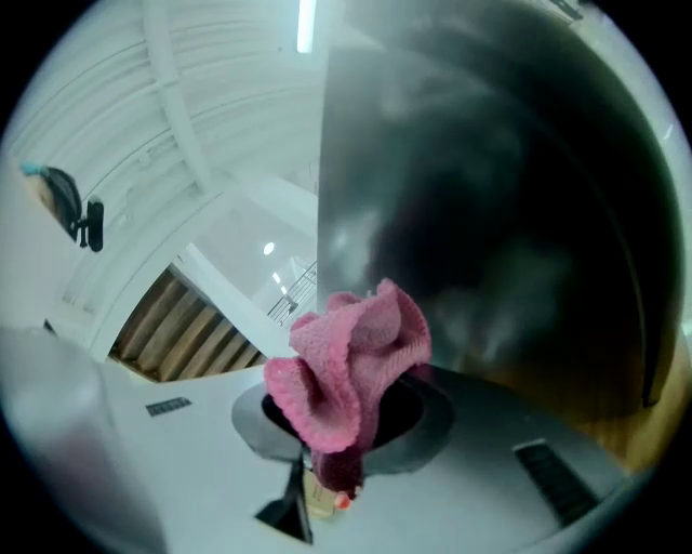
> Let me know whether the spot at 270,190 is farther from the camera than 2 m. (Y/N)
N
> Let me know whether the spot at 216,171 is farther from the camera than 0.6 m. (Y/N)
Y
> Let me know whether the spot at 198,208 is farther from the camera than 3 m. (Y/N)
N
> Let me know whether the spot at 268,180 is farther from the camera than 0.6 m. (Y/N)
Y
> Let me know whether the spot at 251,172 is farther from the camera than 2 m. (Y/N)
N
